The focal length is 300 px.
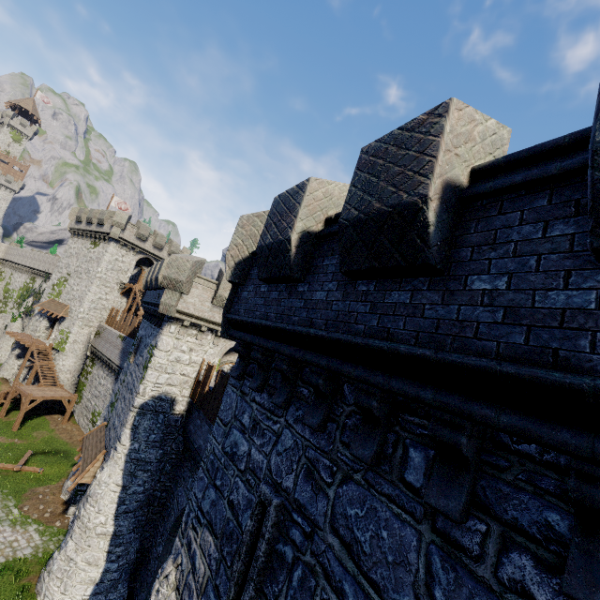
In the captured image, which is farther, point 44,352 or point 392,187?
point 44,352

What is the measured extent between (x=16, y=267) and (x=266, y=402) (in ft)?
212

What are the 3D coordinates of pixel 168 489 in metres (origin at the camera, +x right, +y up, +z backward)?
(-7.15, -10.30, -16.28)

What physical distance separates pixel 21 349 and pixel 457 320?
162ft

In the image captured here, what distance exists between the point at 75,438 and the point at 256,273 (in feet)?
105

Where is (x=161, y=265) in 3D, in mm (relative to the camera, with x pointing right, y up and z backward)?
(-8189, 2026, -17766)

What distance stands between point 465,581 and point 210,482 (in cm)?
532

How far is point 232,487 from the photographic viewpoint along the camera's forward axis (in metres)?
5.63

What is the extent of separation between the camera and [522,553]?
2.26 meters

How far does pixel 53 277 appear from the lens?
126ft

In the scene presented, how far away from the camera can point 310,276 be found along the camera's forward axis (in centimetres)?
509

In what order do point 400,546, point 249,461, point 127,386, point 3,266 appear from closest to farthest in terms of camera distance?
point 400,546, point 249,461, point 127,386, point 3,266

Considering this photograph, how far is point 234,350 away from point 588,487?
19.7ft

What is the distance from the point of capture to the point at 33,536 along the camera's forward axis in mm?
16844

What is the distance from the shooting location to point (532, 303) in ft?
7.70

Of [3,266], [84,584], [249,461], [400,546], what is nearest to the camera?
[400,546]

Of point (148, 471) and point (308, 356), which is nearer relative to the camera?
point (308, 356)

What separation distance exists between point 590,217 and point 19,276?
220 feet

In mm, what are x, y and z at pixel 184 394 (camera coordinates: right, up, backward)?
(-6422, -5226, -16641)

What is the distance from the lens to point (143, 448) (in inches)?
605

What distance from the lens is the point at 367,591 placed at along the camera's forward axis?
306 cm

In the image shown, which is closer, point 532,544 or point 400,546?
point 532,544

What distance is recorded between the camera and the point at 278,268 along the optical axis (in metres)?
5.41
